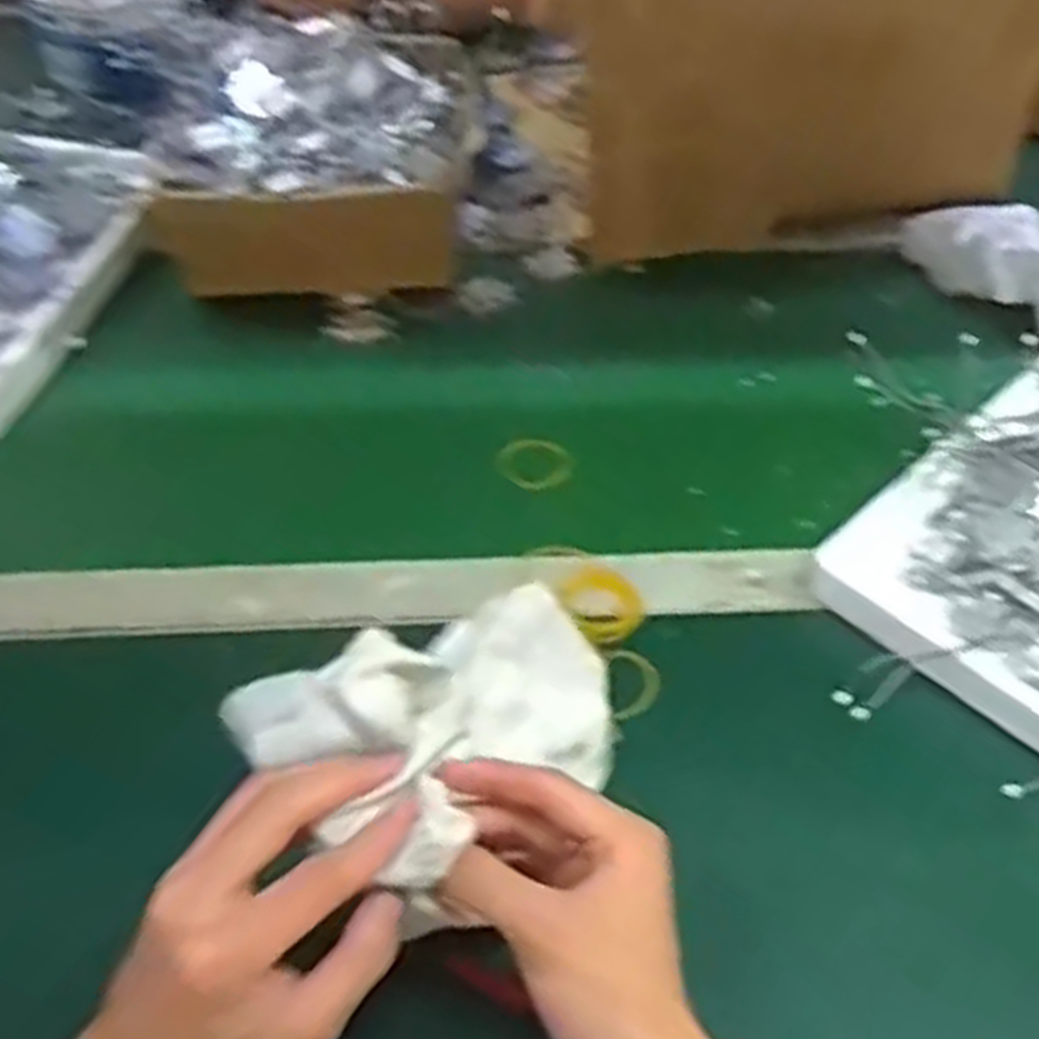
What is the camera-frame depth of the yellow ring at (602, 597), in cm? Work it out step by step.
Edge pixels: (575, 567), (628, 638)
Physical size across the view ≈ 4.5 cm
Apparent size = √((628 - 575)² + (638 - 567)²) = 89 px
Focal length ≈ 1190 px
Distance from the camera = focal length · physical size / apparent size = 1190 · 4.5 / 89 = 60.2 cm
